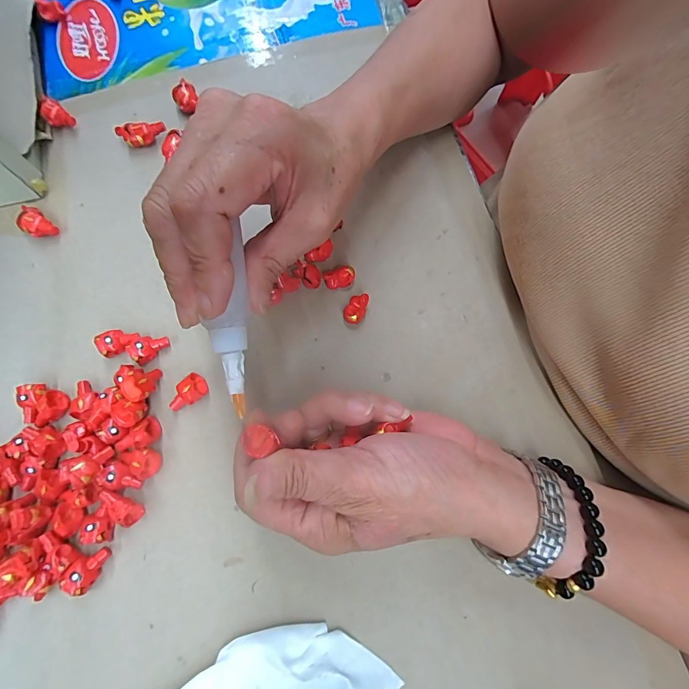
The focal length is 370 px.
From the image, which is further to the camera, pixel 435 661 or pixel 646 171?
pixel 435 661

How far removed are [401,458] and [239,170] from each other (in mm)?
131

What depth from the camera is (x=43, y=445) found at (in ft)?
0.718

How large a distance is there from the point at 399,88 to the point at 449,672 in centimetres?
32.7

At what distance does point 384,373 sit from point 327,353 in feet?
0.132

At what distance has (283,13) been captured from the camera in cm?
32.9

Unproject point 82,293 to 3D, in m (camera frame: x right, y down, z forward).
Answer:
(-0.189, -0.036, 0.263)

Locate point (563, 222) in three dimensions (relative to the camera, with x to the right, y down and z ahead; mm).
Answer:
(116, -64, 203)

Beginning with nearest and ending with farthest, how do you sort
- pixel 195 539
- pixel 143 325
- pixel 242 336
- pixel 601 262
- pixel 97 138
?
pixel 242 336 → pixel 601 262 → pixel 195 539 → pixel 143 325 → pixel 97 138

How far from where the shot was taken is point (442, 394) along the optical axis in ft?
0.796

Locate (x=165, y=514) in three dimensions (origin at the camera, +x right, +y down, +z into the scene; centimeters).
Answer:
(-10.9, 10.4, 22.3)

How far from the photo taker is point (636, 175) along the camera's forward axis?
177mm

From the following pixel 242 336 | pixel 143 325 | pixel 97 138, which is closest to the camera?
pixel 242 336

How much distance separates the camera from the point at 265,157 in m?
0.136

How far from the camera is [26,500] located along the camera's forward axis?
223 millimetres

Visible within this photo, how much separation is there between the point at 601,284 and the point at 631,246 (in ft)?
0.068

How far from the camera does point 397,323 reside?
0.255 meters

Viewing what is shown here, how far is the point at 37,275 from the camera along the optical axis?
26.9cm

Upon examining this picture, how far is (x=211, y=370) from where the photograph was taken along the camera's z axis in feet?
0.796

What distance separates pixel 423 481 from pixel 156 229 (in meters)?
0.146

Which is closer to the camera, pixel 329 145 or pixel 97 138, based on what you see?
pixel 329 145

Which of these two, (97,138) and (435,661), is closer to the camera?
(435,661)

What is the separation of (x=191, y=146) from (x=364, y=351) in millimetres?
155
